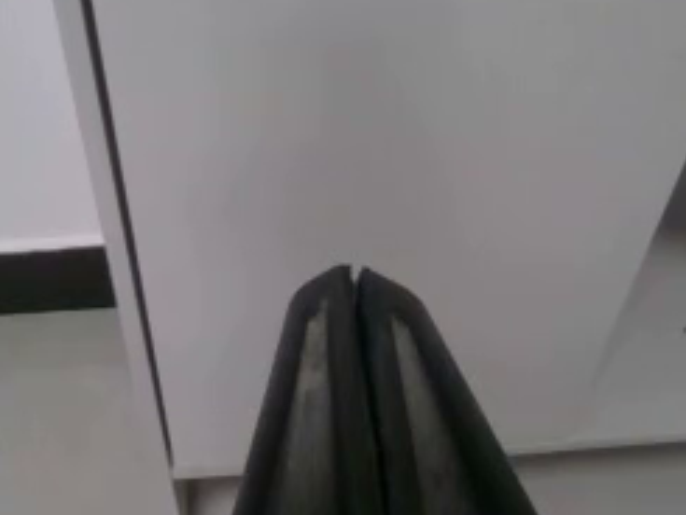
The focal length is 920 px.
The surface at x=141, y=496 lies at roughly 58.4 cm from the camera.
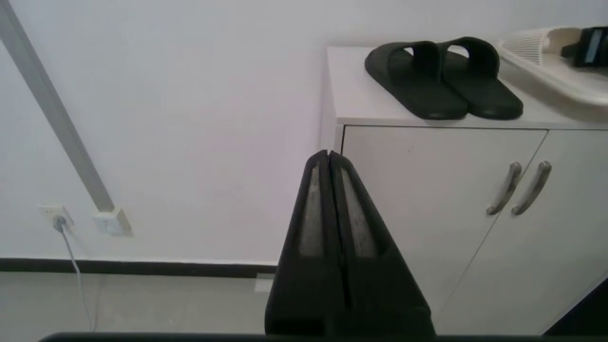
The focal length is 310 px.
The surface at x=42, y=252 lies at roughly 83.7 cm from the camera.
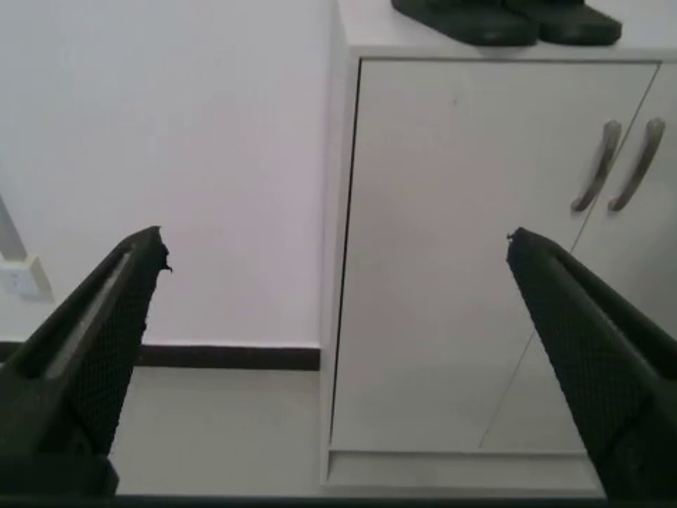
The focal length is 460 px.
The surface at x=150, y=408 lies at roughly 80.8 cm from the camera.
